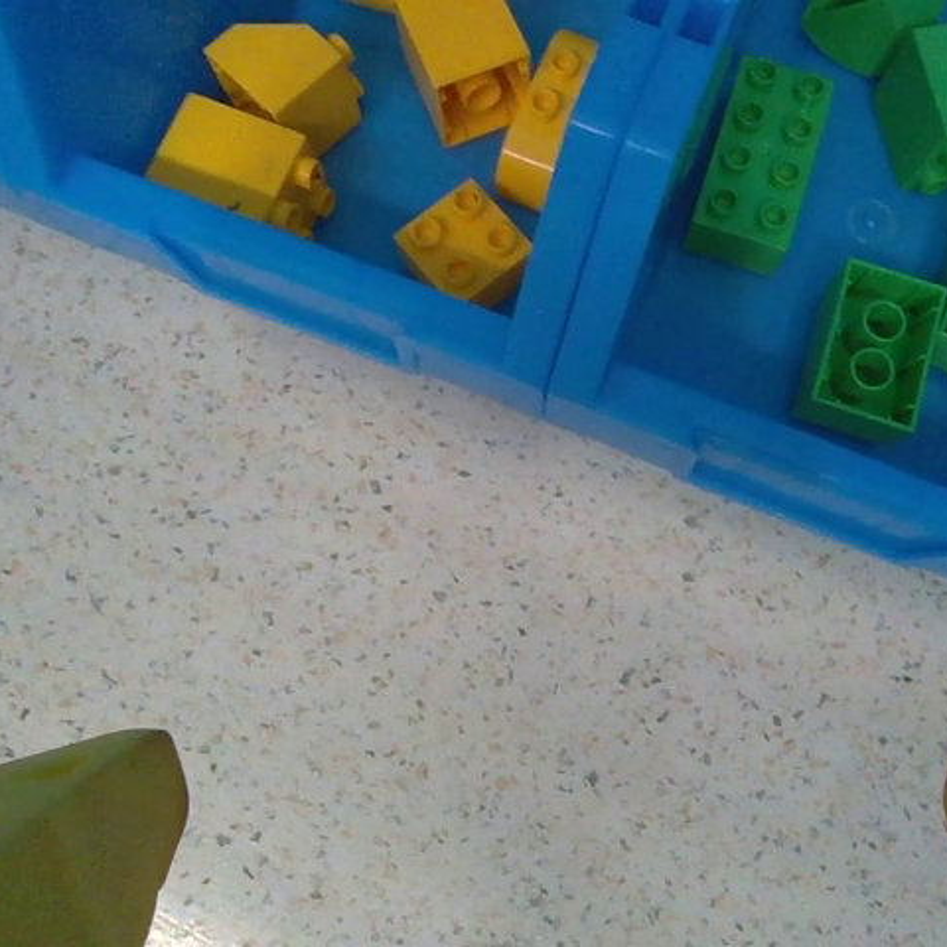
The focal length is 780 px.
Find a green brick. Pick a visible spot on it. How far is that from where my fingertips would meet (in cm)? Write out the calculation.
Where the fingertips would meet: at (562, 768), depth ≈ 9.3 cm
Green brick: at (742, 225), depth ≈ 24.1 cm
Forward = object depth - fingertip depth = 24.1 - 9.3 = 14.8 cm
Right of the fingertips ≈ 5.9 cm
Down from the fingertips ≈ -11.5 cm
Total distance = sqrt(forward^2 + right^2 + down^2) = sqrt(14.8^2 + 5.9^2 + (-11.5)^2) = 19.6 cm
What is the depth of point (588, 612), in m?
0.24
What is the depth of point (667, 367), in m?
0.25
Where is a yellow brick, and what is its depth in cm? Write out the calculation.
Position in the image: (462, 245)
Edges: (430, 209), (506, 297)
Span in the image = sqrt((506 - 430)^2 + (297 - 209)^2) = 116 px
Physical span ≈ 3.5 cm
Depth = focal length * physical span / span in the image = 780 * 3.5 / 116 = 23.5 cm
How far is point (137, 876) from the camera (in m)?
0.09
